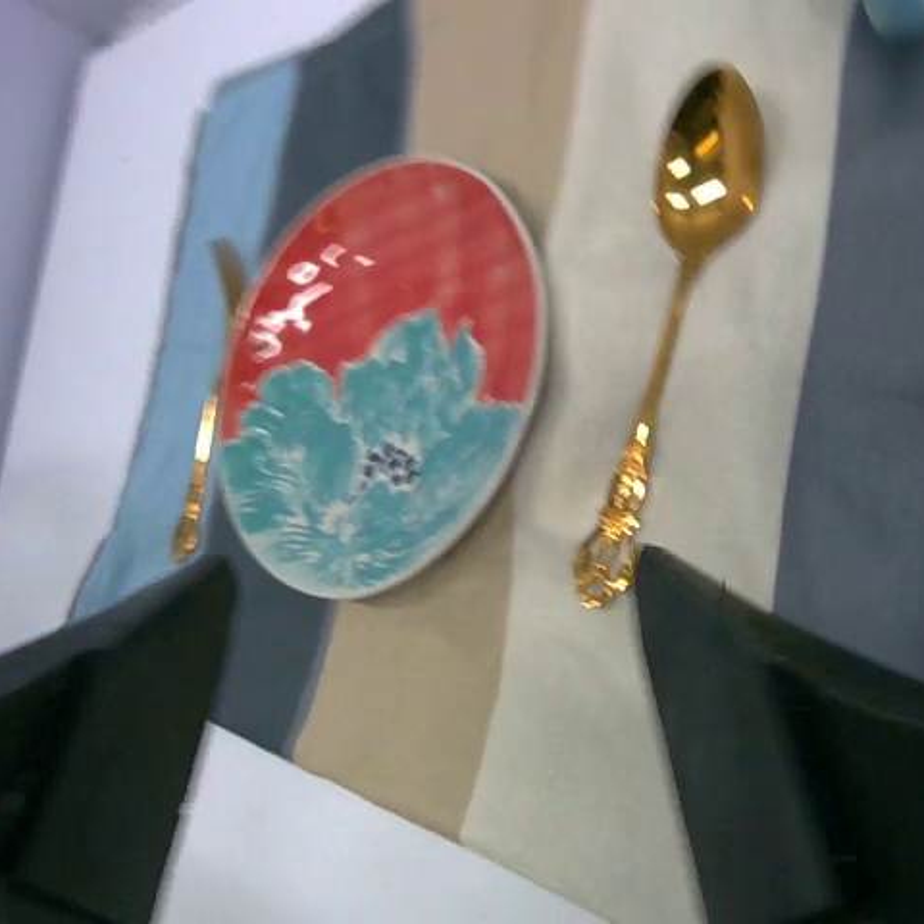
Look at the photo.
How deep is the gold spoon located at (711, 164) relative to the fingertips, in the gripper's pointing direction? About 17.3 centimeters, forward only.
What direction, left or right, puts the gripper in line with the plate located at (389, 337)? My answer: left.
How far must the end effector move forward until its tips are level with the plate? Approx. 20.9 centimeters.
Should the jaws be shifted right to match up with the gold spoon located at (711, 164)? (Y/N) Y
